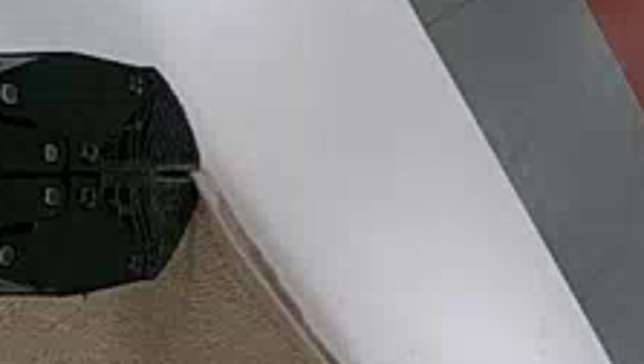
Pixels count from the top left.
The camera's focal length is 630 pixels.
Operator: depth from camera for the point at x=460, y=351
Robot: Approximately 0.366 m.
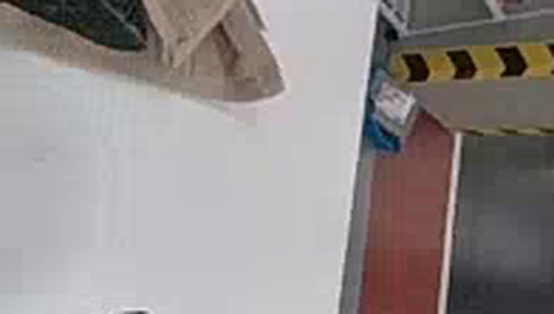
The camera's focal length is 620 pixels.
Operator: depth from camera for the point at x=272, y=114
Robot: Approximately 0.452 m.
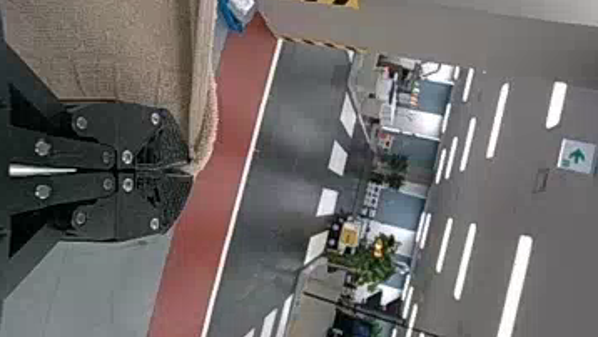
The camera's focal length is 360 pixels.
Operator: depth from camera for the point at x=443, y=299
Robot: Approximately 6.982 m.
